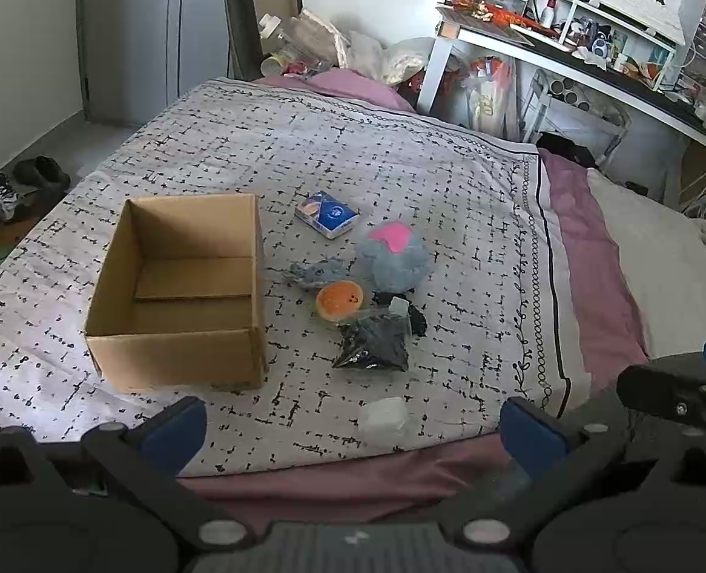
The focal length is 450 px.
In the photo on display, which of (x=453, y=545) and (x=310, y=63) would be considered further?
(x=310, y=63)

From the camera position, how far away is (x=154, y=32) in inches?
53.77

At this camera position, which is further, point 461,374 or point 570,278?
point 570,278

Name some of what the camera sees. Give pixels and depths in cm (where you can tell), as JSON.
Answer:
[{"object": "clear bag", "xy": [375, 345]}, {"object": "orange round toy", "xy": [339, 301], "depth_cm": 47.8}, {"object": "blue-and-pink plush", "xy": [395, 257], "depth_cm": 48.7}, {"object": "cluttered desk", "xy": [590, 53]}, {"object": "blue packet", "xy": [328, 213], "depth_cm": 58.8}]

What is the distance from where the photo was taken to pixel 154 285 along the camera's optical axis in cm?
49.5

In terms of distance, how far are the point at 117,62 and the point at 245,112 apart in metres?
1.116

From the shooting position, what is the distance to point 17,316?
422mm

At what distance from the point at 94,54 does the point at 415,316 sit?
1.783 meters

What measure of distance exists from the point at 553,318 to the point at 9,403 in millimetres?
663

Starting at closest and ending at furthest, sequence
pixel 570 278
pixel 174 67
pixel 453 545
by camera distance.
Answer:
pixel 453 545
pixel 570 278
pixel 174 67

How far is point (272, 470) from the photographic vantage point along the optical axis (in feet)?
1.201

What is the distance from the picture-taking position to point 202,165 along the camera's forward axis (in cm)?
68.9

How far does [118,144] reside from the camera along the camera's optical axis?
1.554 meters

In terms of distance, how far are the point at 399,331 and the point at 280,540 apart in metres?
0.412

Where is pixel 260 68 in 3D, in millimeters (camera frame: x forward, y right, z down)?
(1078, -244, -578)

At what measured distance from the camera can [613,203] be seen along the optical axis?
837 mm

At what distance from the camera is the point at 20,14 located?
3.385 feet

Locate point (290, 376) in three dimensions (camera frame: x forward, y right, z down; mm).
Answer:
(440, -62, 89)
